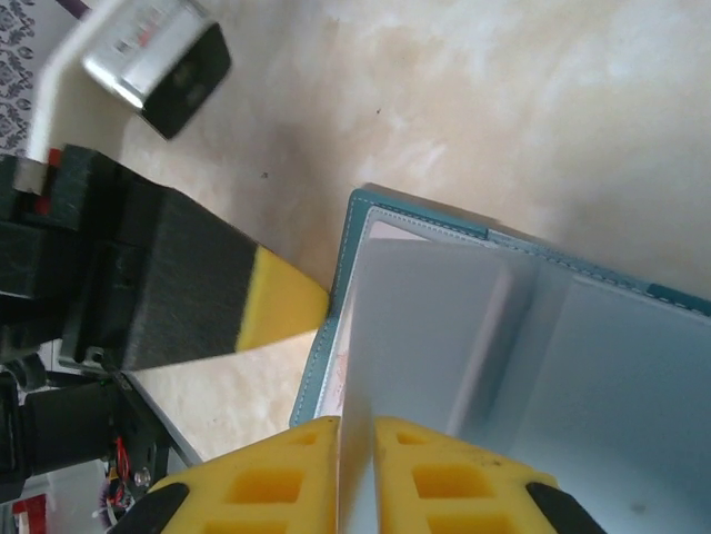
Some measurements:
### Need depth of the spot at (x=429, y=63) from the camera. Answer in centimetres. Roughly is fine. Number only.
14

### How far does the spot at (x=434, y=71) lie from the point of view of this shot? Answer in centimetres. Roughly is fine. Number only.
14

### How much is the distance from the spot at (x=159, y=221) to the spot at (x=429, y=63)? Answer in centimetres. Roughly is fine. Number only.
10

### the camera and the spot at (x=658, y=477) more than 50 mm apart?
Yes

